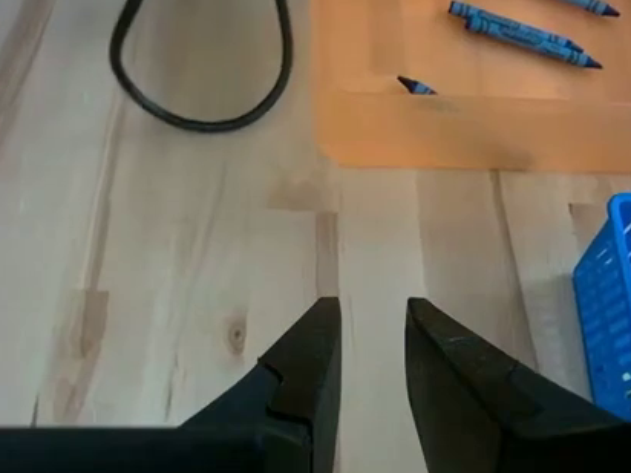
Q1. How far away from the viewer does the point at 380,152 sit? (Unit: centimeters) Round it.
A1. About 27 centimeters from the camera.

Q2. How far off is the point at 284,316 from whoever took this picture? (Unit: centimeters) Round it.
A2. Close to 24 centimeters.

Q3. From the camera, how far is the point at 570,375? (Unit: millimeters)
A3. That's 235 millimeters.

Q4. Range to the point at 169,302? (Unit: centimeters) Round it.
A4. It's about 24 centimeters away.

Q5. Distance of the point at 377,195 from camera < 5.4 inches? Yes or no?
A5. No

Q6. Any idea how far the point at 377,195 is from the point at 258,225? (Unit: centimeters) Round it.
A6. Close to 7 centimeters.

